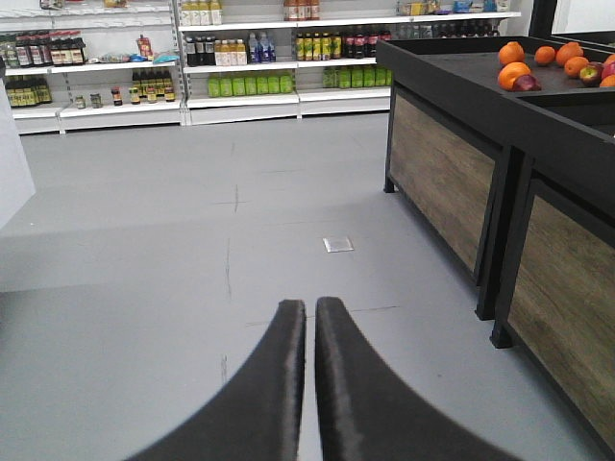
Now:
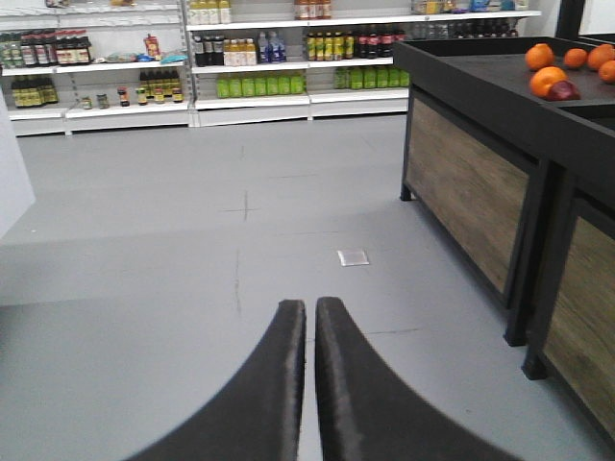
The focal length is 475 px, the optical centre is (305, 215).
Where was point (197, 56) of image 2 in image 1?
[189, 56]
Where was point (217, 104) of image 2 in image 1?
[209, 103]
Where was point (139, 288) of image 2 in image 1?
[135, 274]
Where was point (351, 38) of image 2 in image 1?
[338, 39]
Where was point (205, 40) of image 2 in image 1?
[196, 41]
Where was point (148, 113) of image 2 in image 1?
[141, 112]
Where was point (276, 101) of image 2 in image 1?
[266, 100]
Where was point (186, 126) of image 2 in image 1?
[178, 124]
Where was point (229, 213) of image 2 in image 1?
[220, 205]
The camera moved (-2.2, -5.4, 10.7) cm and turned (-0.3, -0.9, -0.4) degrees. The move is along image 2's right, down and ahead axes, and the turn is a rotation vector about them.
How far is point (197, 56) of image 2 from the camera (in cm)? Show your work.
Same point in image 1: (189, 56)
Lens distortion: small
With the camera's turn undone = (189, 56) rotated by (0.3, 0.9, 0.4) degrees = (198, 53)
Parallax in y = 53 − 56 = -3 px, too small to triangulate
Depth by eye ≈ 370.8 cm
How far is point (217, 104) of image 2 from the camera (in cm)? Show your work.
Same point in image 1: (209, 103)
Lens distortion: small
With the camera's turn undone = (209, 103) rotated by (0.3, 0.9, 0.4) degrees = (217, 100)
Parallax in y = 100 − 104 = -4 px, too small to triangulate
Depth by eye ≈ 375.7 cm
